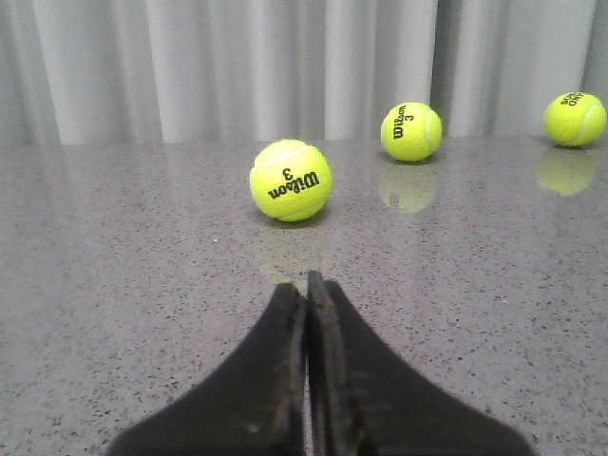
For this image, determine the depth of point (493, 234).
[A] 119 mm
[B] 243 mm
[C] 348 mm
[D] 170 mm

[C]

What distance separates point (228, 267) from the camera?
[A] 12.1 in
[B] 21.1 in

[A]

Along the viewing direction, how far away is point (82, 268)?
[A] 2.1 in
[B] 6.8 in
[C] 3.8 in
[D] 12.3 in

[D]

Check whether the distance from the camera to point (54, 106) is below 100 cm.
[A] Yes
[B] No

[A]

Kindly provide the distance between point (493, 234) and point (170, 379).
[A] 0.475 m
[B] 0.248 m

[B]

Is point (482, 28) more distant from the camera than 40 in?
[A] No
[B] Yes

[A]

